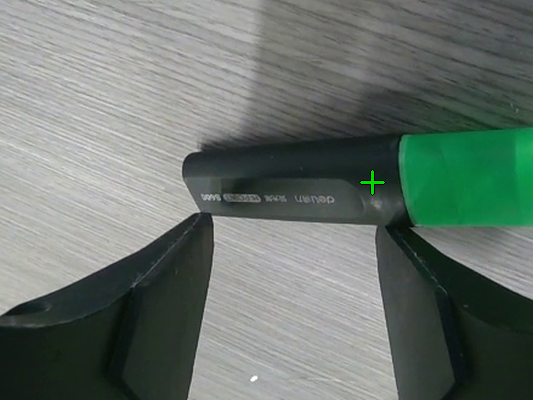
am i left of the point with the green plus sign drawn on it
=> Yes.
